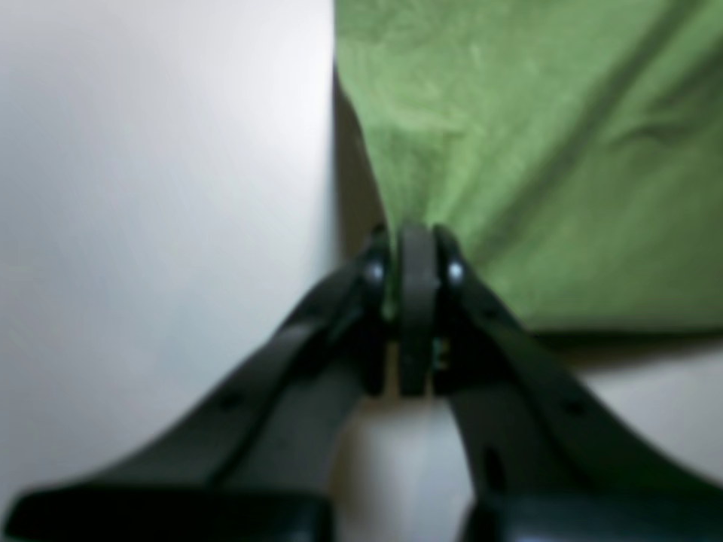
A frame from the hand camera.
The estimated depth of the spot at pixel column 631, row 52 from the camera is 0.192 m.
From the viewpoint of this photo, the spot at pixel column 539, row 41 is 0.192 m away.
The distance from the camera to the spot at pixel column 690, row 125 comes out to 0.196 m.
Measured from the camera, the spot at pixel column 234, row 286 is 0.185 m away.
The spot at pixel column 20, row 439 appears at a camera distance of 0.174 m.
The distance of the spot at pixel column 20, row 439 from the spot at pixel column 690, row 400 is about 0.307 m.
